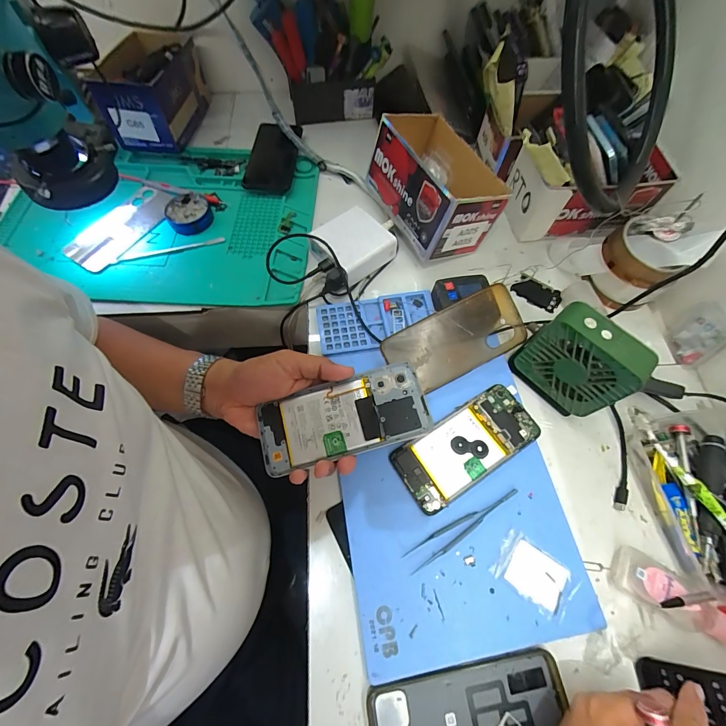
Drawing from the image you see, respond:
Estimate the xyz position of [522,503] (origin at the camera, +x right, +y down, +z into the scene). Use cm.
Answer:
(16.4, 14.4, 35.3)

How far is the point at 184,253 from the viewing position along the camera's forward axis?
1.605 feet

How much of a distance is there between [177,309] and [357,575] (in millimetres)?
386

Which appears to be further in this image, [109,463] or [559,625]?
[559,625]

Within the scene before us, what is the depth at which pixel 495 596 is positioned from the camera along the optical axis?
0.318 meters

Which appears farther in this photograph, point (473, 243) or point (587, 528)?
point (473, 243)

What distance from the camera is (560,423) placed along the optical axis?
39.9 centimetres

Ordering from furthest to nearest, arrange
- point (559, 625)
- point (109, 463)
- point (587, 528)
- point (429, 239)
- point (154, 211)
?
1. point (154, 211)
2. point (429, 239)
3. point (587, 528)
4. point (559, 625)
5. point (109, 463)

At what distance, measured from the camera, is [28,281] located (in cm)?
23.5

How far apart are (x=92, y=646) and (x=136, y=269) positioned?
0.432 meters

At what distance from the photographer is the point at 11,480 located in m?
0.177

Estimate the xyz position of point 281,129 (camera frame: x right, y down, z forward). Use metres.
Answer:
(-0.137, -0.392, 0.576)

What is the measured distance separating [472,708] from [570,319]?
1.149 feet

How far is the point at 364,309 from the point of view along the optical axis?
441 millimetres

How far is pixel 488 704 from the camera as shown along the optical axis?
11.41 inches

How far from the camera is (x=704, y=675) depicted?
10.82 inches

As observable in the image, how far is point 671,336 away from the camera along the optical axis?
0.450 metres

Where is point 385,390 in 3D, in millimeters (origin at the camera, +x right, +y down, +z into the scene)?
(23, 28, 340)

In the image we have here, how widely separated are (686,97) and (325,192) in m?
0.501

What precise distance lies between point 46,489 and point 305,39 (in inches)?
27.45

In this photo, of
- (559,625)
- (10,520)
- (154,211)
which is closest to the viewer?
(10,520)

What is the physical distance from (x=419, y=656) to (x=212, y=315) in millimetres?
442

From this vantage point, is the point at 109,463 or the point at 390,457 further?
the point at 390,457
